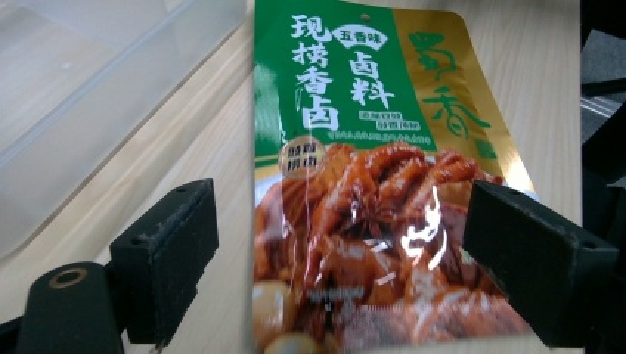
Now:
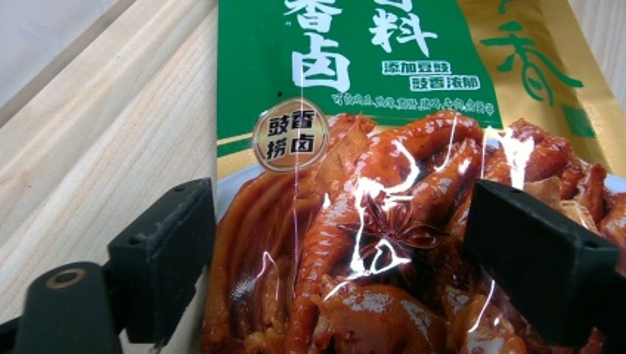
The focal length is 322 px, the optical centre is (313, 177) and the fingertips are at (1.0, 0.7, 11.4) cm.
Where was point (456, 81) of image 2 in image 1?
[405, 125]
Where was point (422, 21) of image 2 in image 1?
[385, 85]
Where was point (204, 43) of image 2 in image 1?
[244, 98]
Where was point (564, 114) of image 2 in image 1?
[476, 144]
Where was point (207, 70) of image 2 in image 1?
[246, 115]
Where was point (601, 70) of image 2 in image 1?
[503, 117]
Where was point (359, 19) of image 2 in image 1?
[344, 85]
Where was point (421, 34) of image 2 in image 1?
[384, 94]
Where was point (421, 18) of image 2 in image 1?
[384, 83]
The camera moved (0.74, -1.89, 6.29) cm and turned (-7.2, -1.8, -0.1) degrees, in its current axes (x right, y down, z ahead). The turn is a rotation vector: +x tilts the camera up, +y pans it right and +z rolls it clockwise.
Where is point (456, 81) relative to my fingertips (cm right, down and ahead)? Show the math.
In image 1: (405, 125)
Lens distortion: small
Without the rotation = (405, 125) rotated by (7.2, 1.8, 0.1) degrees = (419, 82)
Parallax in x = 419 - 456 = -37 px
Pixels from centre = 419 - 313 = 106 px
Depth = (focal length * move right - pixels from centre * move ahead) / parallax = (322 * 0.74 - 106 * 6.29) / (-37) = (238.28 - 666.74) / (-37) = -428.46 / (-37) = 11.6 cm
Right of the camera = (x - centre x) * depth / focal length = (456 - 313) * 11.6 / 322 = 5.2 cm
Down from the camera = (y - centre y) * depth / focal length = (81 - 177) * 11.6 / 322 = -3.5 cm
Offset = (right, down, depth) - fingertips = (5.2, -3.5, 11.6) - (1.0, 0.7, 11.4) = (4.2, -4.2, 0.2) cm
Between the fingers? no
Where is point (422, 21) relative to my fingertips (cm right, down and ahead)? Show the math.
In image 1: (385, 85)
Lens distortion: small
Without the rotation = (385, 85) rotated by (7.2, 1.8, 0.1) degrees = (399, 39)
Parallax in x = 399 - 422 = -23 px
Pixels from centre = 399 - 313 = 86 px
Depth = (focal length * move right - pixels from centre * move ahead) / parallax = (322 * 0.74 - 86 * 6.29) / (-23) = (238.28 - 540.94) / (-23) = -302.66 / (-23) = 13.2 cm
Right of the camera = (x - centre x) * depth / focal length = (422 - 313) * 13.2 / 322 = 4.5 cm
Down from the camera = (y - centre y) * depth / focal length = (21 - 177) * 13.2 / 322 = -6.4 cm
Offset = (right, down, depth) - fingertips = (4.5, -6.4, 13.2) - (1.0, 0.7, 11.4) = (3.5, -7.1, 1.8) cm
Between the fingers? no
